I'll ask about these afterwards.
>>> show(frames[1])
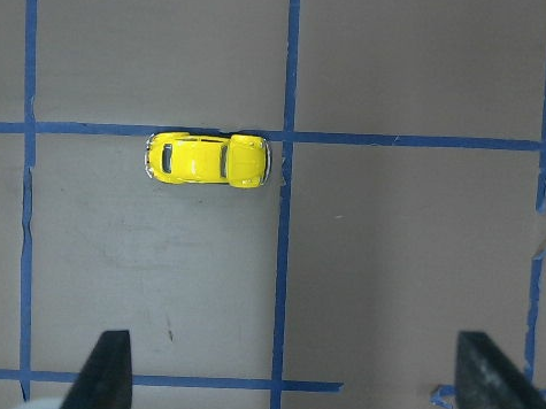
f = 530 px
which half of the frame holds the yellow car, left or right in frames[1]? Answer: left
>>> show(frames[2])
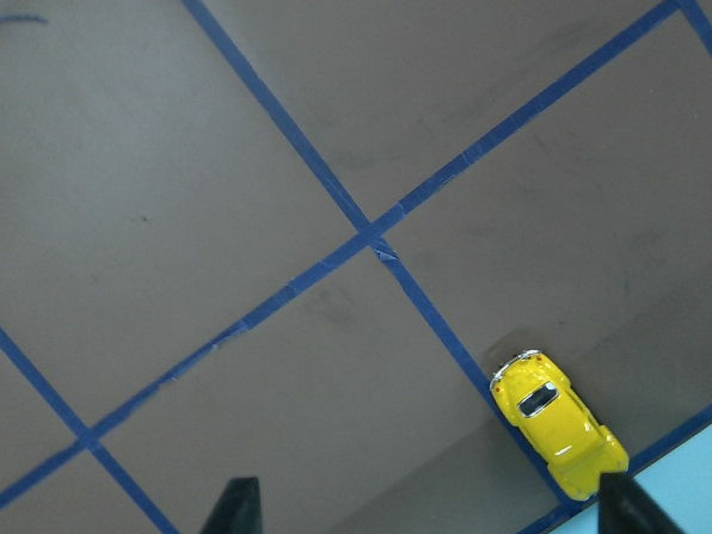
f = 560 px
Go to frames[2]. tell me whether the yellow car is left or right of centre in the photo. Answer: right
